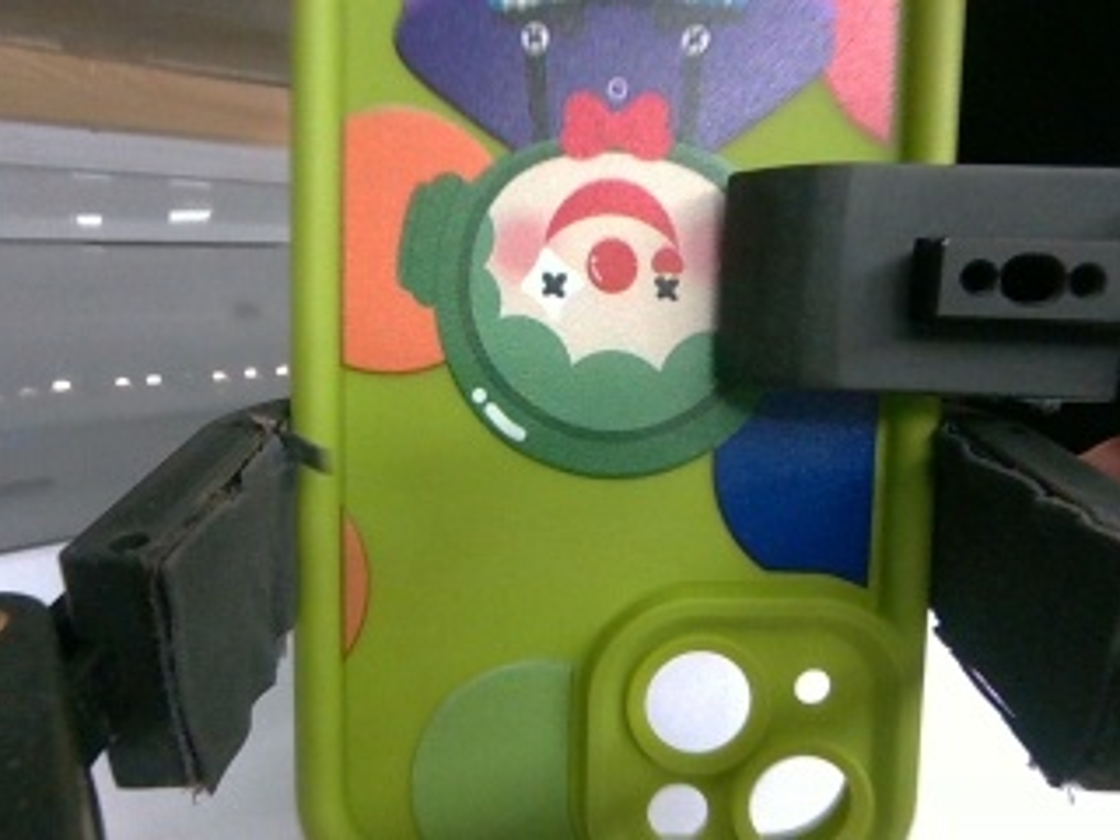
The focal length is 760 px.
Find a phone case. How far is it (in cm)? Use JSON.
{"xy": [614, 537], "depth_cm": 9.0}
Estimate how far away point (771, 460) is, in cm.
8.9
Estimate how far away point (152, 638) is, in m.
0.062
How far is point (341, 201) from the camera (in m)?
0.089
